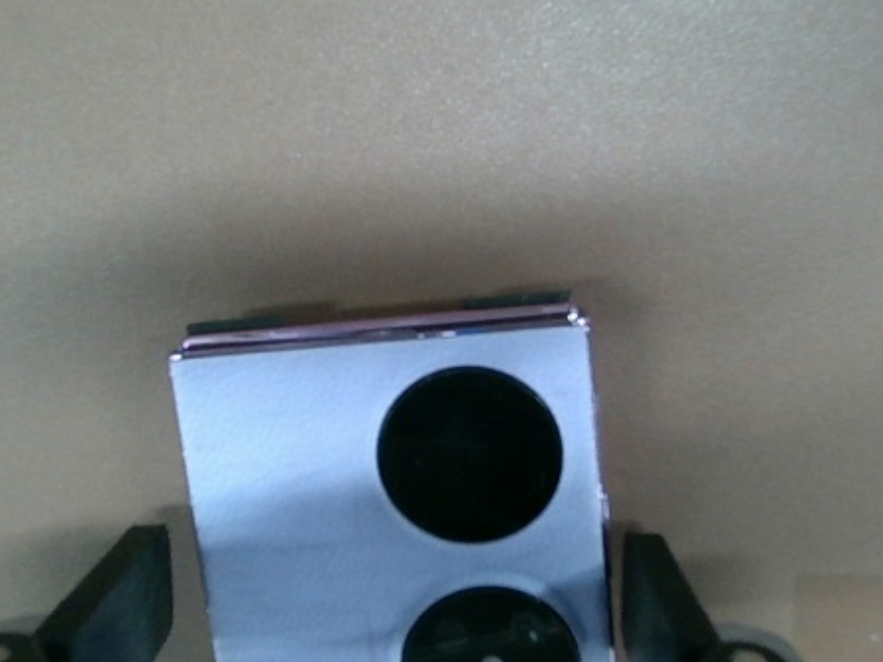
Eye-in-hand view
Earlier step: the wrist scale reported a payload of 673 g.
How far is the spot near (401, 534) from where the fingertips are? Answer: 0.030 m.
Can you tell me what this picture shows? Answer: A pale bluish, flat-faced item with two black circles and shiny pinkish edges sits between two dark gripper fingers against a plain tan surface.
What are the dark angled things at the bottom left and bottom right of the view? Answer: They look like the fingers of the gripper.
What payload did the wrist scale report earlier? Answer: 673 g
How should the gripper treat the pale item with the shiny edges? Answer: Grip it gently by its sides and avoid scratching or pressing on the dark round areas.
